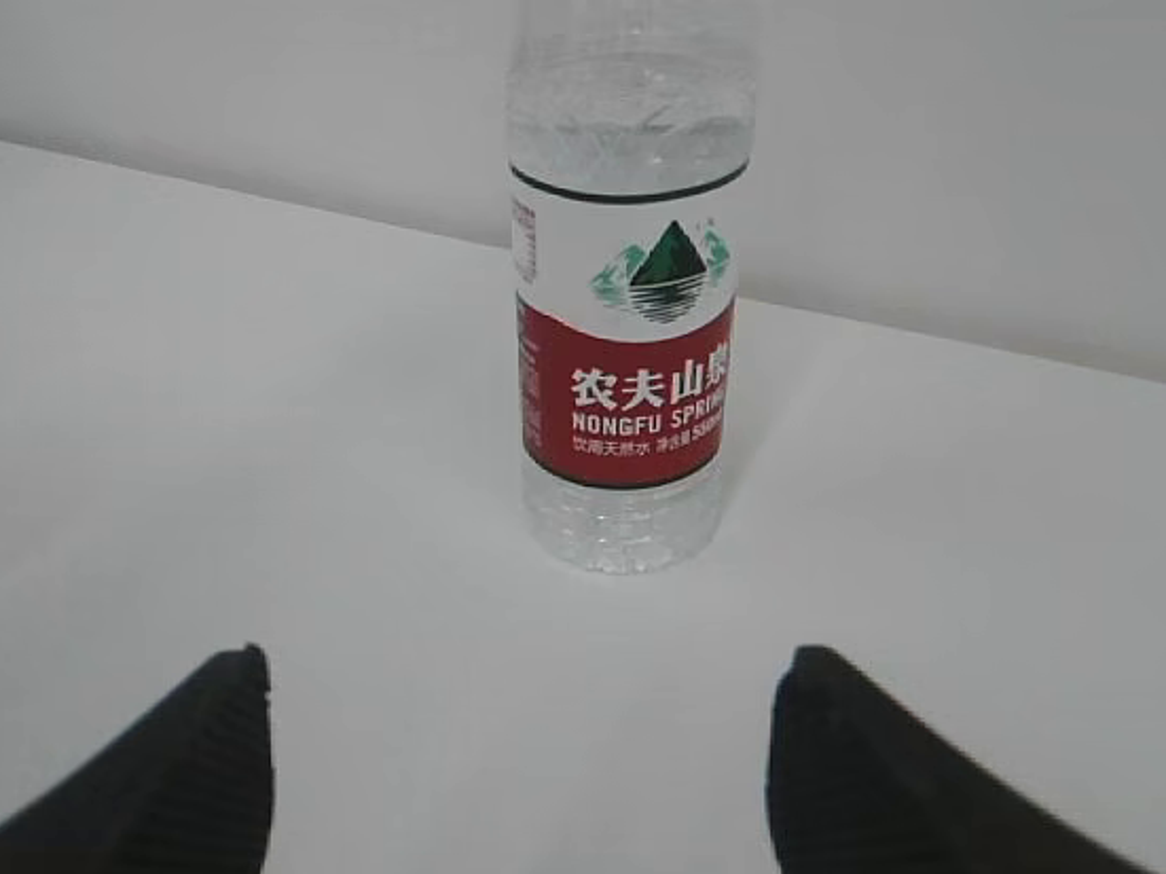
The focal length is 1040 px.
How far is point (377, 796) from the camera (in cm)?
26.2
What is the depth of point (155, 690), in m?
0.294
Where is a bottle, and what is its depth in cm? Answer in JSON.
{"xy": [629, 89], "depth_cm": 24.6}
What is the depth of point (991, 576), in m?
0.318
